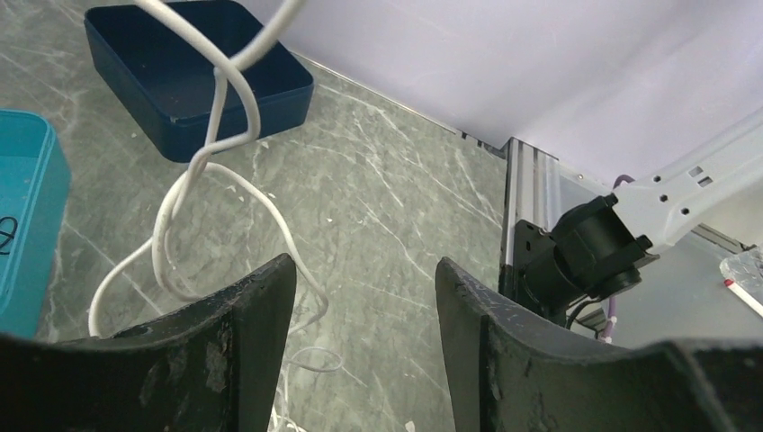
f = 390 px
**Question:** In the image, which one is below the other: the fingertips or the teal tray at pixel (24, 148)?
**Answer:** In the image, the fingertips are below the teal tray at pixel (24, 148).

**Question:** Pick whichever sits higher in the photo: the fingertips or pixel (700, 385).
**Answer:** The fingertips are higher in the photo.

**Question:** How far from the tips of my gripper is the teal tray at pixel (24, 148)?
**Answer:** It measures 36.7 centimeters.

